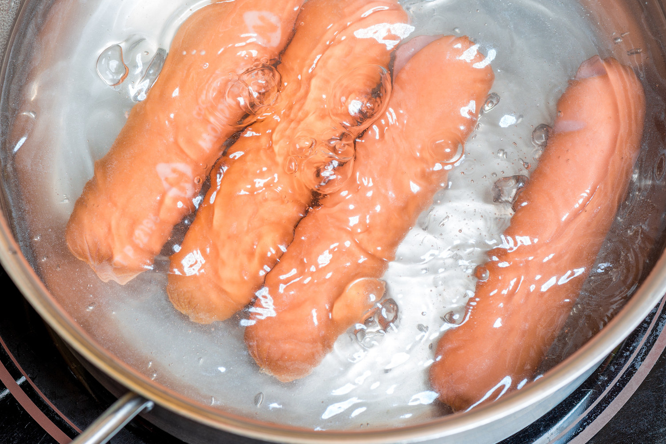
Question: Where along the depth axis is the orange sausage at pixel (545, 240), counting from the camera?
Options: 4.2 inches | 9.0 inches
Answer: 9.0 inches

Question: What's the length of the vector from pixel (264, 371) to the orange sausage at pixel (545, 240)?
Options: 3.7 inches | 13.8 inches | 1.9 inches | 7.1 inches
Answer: 3.7 inches

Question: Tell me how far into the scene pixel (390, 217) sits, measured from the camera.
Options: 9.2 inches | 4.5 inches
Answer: 9.2 inches

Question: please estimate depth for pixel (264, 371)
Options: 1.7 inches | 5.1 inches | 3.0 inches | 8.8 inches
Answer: 8.8 inches

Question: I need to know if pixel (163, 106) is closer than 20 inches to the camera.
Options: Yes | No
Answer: Yes

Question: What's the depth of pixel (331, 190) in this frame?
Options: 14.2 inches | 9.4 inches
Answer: 9.4 inches

